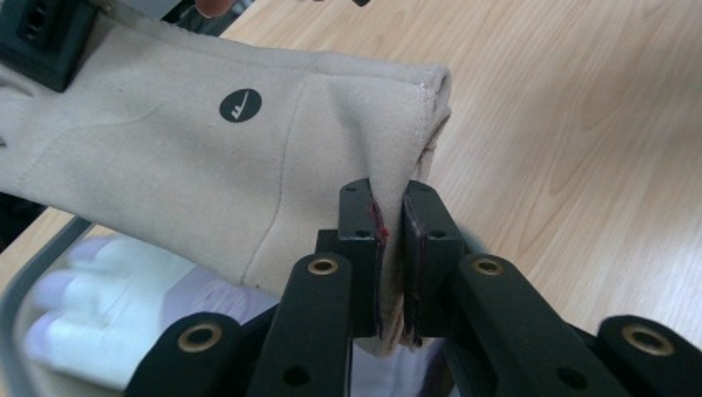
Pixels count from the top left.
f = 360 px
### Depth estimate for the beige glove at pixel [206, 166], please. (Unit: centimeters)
Its depth is about 14 cm.

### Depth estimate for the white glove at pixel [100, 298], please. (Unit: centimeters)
Its depth is about 30 cm.

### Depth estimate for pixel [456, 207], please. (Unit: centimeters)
Its depth is about 26 cm.

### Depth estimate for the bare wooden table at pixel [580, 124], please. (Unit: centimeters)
Its depth is about 26 cm.

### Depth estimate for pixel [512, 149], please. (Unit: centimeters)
Its depth is about 27 cm.

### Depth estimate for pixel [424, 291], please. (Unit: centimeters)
Its depth is about 8 cm.

